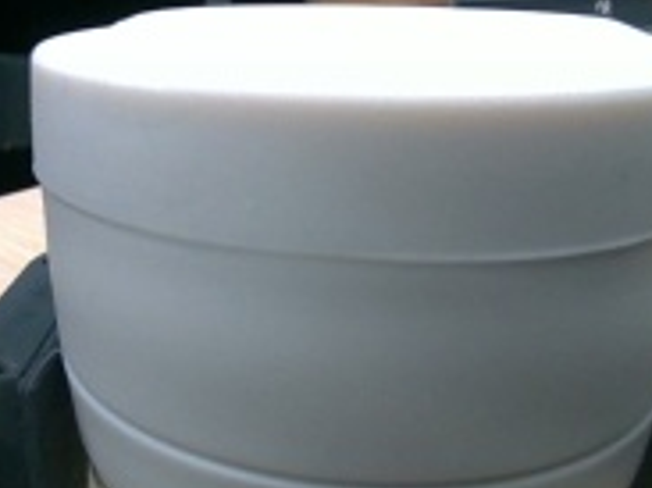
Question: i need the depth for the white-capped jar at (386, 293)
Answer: Approx. 0.054 metres.

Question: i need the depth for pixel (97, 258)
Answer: Approx. 0.061 metres.

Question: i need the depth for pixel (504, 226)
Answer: Approx. 0.054 metres.

